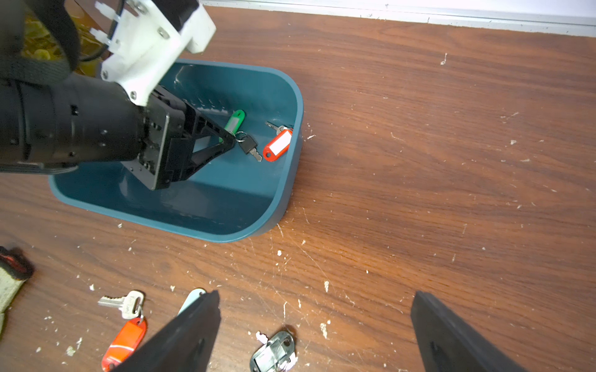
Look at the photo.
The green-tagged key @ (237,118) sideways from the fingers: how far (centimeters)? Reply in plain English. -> For the fingers to line up with the green-tagged key @ (237,118), the hand should shift 9.1 centimeters to the left.
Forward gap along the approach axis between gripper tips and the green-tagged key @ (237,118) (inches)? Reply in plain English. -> The forward distance from the fingertips along the approach axis to the green-tagged key @ (237,118) is 8.6 inches.
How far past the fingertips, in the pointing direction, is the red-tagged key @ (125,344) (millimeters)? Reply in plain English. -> The gripper's remaining advance to be level with the red-tagged key @ (125,344) is 59 millimeters.
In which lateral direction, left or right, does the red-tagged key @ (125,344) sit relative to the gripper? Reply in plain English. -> To bring the tool in line with the red-tagged key @ (125,344), nudge it left.
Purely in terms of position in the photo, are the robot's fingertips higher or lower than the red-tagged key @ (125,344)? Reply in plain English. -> In the photo, the robot's fingertips appear higher than the red-tagged key @ (125,344).
